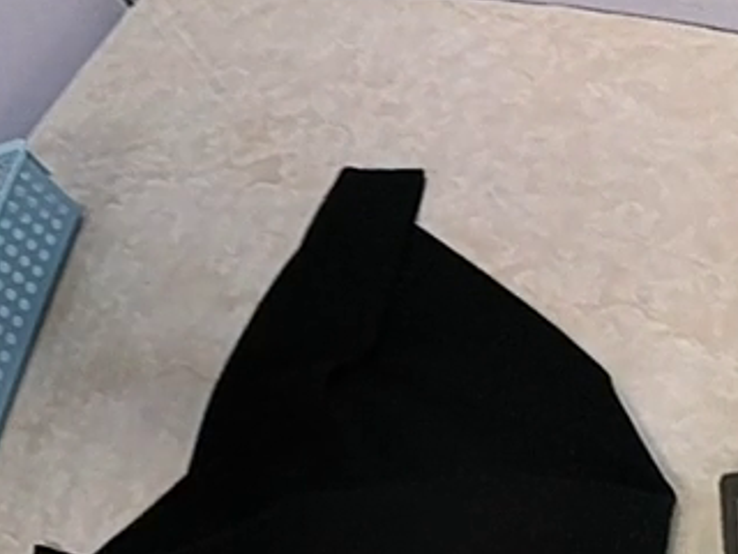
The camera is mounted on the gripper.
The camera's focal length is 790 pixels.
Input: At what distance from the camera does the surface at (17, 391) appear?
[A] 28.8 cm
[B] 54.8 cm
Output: B
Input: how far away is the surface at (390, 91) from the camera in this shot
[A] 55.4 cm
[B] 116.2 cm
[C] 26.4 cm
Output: A
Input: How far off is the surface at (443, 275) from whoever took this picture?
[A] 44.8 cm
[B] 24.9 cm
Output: A
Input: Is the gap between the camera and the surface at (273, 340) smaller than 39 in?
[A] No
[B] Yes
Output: B
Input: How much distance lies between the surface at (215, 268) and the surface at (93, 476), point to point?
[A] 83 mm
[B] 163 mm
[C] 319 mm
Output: B
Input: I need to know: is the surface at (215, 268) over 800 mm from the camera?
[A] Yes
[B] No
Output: B
